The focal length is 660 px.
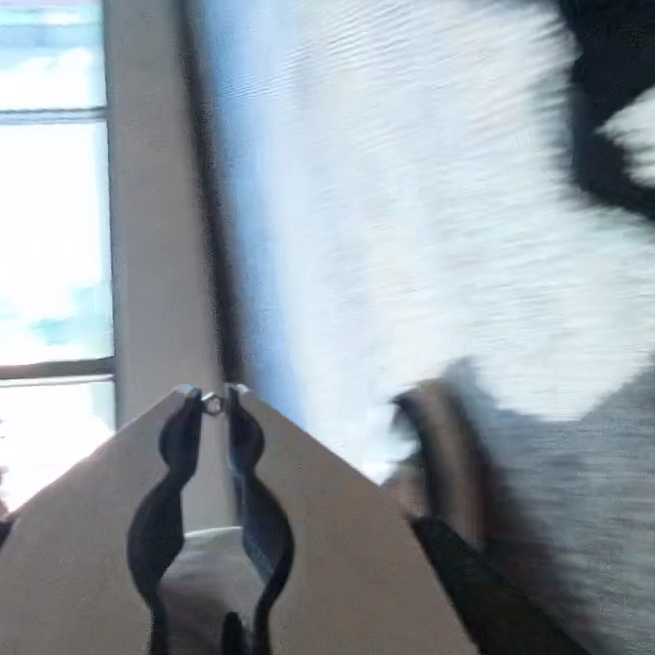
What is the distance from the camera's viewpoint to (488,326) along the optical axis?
1.551 ft

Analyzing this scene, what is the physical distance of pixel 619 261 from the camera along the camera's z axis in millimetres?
356

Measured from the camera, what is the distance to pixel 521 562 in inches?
16.90

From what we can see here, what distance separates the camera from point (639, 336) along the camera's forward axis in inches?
13.43

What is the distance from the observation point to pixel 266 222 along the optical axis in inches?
50.23

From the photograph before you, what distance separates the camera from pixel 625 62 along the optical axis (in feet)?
0.773

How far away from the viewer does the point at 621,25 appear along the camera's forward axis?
23.3 centimetres

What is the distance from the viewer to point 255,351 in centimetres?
150.1
